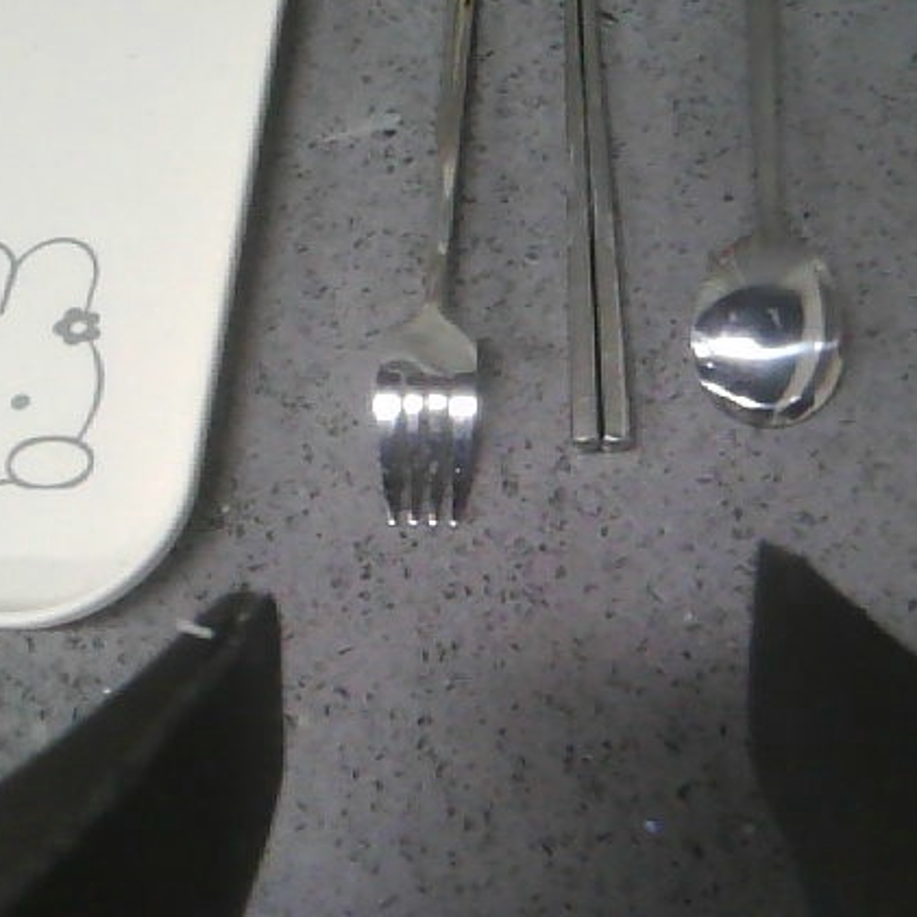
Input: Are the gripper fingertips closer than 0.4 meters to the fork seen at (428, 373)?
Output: Yes.
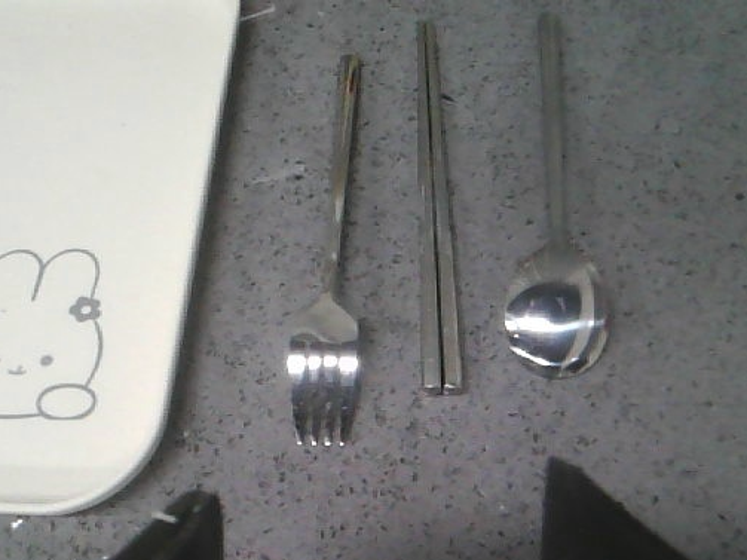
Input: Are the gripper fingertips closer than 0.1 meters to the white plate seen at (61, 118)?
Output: No.
